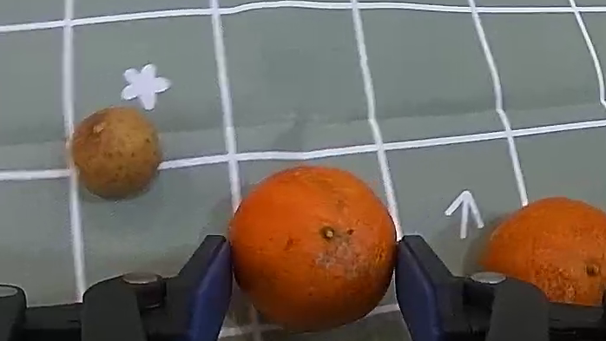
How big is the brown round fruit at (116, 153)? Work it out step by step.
Physical size ≈ 2.4 cm
Opposite edges: (102, 109), (130, 194)
Size in the image = √((130 − 102)² + (194 − 109)²) = 89 px
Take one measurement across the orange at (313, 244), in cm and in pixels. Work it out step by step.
Physical size ≈ 3.9 cm
Opposite edges: (304, 167), (323, 329)
Size in the image = √((323 − 304)² + (329 − 167)²) = 163 px
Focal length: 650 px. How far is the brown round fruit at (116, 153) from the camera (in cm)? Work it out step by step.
Distance = focal length × physical size / size in the image = 650 × 2.4 / 89 = 17.5 cm
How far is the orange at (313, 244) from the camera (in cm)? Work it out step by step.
Distance = focal length × physical size / size in the image = 650 × 3.9 / 163 = 15.6 cm
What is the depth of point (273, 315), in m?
0.146
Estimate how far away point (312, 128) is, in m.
0.199
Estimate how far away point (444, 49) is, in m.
0.223
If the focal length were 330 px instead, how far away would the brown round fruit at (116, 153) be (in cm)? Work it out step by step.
Distance = focal length × physical size / size in the image = 330 × 2.4 / 89 = 8.9 cm
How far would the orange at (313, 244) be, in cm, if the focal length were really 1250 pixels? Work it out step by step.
Distance = focal length × physical size / size in the image = 1250 × 3.9 / 163 = 29.9 cm
